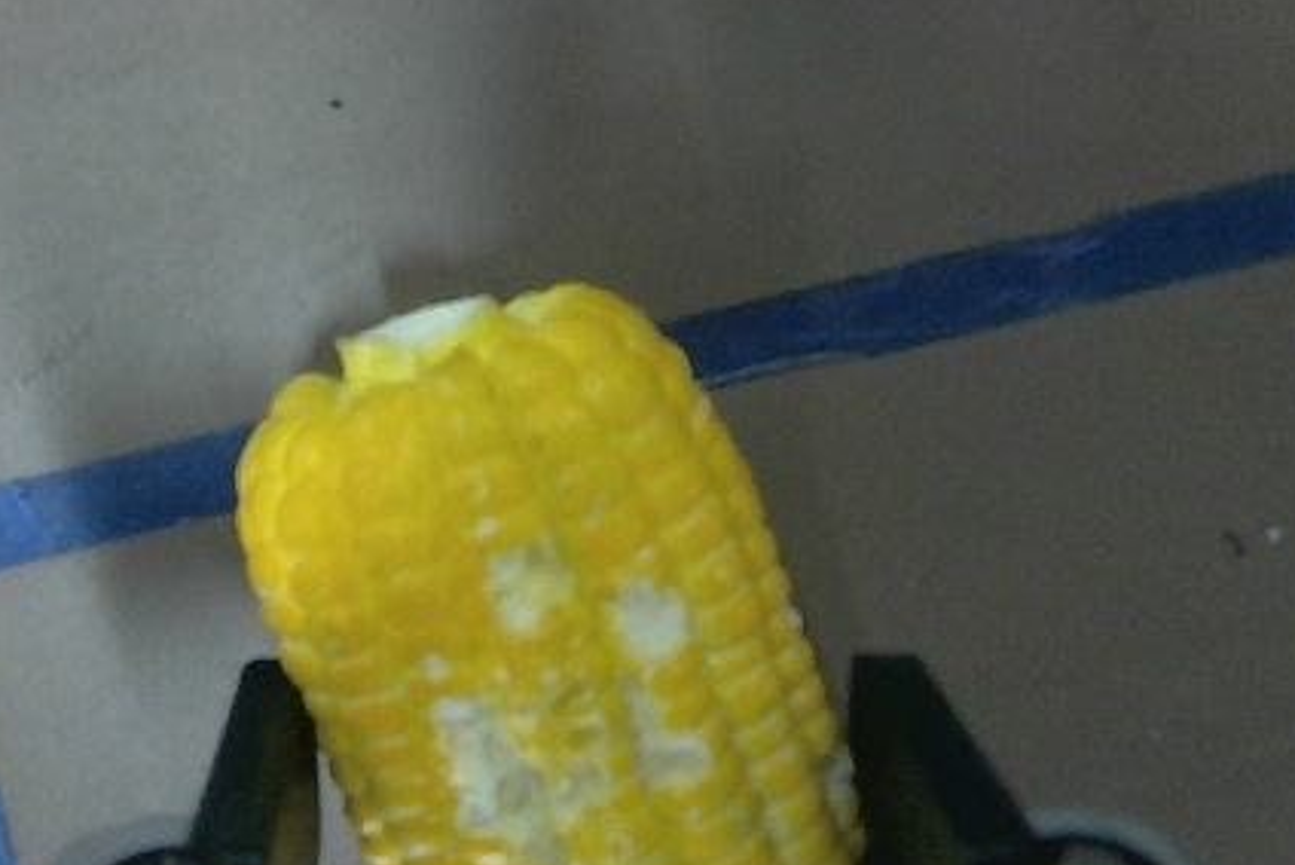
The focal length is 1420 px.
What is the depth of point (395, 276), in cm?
16.7
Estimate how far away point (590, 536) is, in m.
0.12
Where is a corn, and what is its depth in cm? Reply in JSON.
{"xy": [514, 570], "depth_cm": 12.0}
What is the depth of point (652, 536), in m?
0.12
